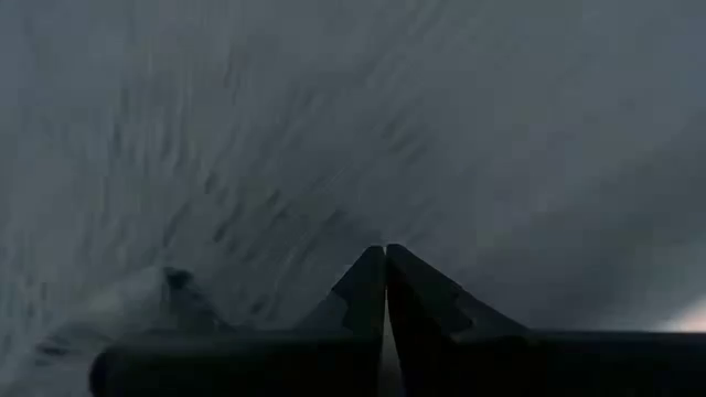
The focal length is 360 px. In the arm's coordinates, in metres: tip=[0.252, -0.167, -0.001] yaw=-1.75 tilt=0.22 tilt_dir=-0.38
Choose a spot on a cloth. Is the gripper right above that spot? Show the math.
Cloth: pixel (330, 131)
Going straight down, the gripper lands at: (385, 256)
Gap right in the picture ≈ -0.018 m
Gap up in the picture ≈ 0.040 m
Picture right, in the arm's axes = (cos(yaw), sin(yaw)) = (cos(-1.75), sin(-1.75)) = (-0.178, -0.984)
Picture up, in the arm's axes = (-sin(yaw), cos(yaw)) = (0.984, -0.178)
Move = gap right × picture right + gap up × picture up = -0.018 × (-0.178, -0.984) + 0.040 × (0.984, -0.178) = (0.043, 0.011) m
Target = tip + move = (0.252, -0.167) + (0.043, 0.011) = (0.295, -0.156) m
Length of the move = √(0.043² + 0.011²) = 0.044 m
Lined up (within 0.02 m)? 0.044 ≥ 0.02, so no
